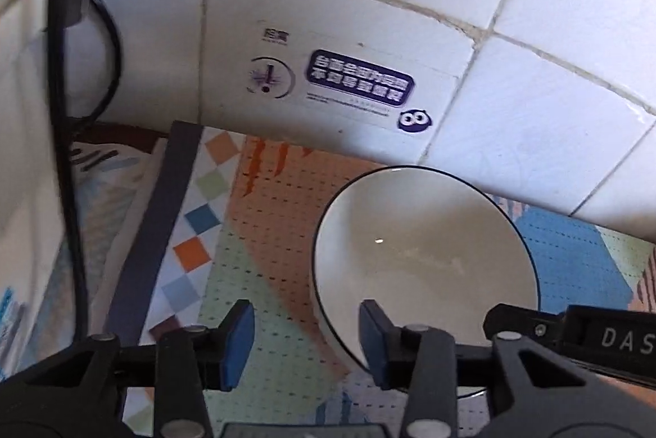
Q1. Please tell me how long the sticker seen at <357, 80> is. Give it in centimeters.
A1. 6.3 cm

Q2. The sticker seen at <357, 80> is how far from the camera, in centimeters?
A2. 23.8 cm

